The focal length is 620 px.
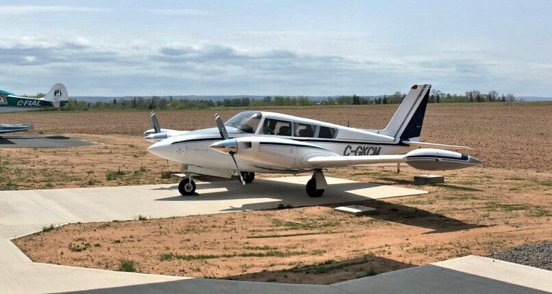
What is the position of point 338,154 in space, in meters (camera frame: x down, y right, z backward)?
(0.20, 1.62, -15.85)

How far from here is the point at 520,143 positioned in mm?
32108

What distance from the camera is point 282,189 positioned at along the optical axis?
1599 centimetres

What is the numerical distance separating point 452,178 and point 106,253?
12.3 m

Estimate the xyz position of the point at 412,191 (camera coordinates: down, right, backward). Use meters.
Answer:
(1.13, 3.43, -15.33)

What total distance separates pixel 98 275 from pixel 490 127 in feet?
146

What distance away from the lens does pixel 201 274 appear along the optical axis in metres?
7.41

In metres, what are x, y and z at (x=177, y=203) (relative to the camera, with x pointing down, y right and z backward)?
(1.23, -2.16, -13.58)

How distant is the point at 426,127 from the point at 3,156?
108 ft

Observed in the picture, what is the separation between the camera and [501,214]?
11898mm

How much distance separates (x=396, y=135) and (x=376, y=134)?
0.68 metres

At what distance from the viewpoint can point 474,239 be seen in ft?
30.7

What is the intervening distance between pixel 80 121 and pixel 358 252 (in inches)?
2445

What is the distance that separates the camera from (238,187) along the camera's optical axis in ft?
53.2

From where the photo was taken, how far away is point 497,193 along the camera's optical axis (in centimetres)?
1495

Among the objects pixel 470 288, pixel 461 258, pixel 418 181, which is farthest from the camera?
pixel 418 181

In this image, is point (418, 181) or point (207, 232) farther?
point (418, 181)

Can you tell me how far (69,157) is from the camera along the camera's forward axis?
2507 cm

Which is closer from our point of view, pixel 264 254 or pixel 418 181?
pixel 264 254

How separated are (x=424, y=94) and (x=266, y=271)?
37.6 feet

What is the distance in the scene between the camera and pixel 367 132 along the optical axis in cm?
1683

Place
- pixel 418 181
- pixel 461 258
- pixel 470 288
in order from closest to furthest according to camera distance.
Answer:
pixel 470 288
pixel 461 258
pixel 418 181

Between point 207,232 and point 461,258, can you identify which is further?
point 207,232
